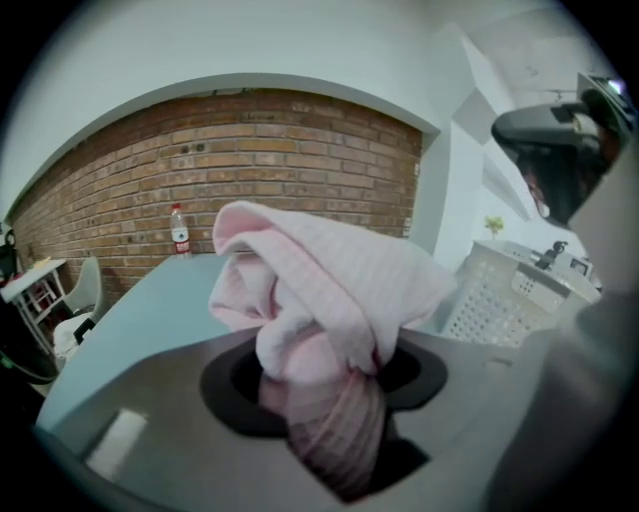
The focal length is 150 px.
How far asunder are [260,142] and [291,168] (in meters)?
0.16

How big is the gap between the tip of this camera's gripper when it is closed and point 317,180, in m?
0.61

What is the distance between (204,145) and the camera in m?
0.42

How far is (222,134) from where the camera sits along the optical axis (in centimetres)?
43.2

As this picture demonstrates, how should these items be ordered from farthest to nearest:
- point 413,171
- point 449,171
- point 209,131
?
1. point 413,171
2. point 449,171
3. point 209,131

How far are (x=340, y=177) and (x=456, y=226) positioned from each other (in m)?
0.70

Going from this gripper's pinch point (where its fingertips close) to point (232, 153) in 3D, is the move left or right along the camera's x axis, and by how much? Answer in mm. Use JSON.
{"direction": "left", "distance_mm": 353}

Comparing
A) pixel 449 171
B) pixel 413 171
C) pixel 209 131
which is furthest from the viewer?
pixel 413 171

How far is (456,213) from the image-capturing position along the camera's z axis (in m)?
0.64

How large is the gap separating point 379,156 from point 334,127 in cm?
25.4

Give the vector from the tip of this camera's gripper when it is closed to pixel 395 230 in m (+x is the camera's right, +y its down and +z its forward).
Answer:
(0.418, -0.173, 0.696)

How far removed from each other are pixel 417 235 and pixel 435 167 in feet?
1.26

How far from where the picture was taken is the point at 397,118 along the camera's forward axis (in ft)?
1.74

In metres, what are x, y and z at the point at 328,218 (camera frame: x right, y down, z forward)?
(0.035, -0.151, 0.677)

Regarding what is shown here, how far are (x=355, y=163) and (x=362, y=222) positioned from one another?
28.2 cm

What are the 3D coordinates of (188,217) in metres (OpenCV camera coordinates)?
(-0.557, -0.142, 0.502)

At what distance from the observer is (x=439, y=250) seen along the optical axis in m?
0.69

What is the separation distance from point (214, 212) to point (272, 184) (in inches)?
10.46

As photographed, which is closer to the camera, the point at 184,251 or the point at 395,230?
the point at 184,251

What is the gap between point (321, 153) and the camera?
56.5 centimetres

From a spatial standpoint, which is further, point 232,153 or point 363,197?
point 363,197

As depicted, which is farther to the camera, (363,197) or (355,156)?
(363,197)

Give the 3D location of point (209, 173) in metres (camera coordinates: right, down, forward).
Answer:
(-0.440, -0.306, 0.472)

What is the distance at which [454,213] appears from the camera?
0.63 metres

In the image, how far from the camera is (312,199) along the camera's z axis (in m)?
0.63

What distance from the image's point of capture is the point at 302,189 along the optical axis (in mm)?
600
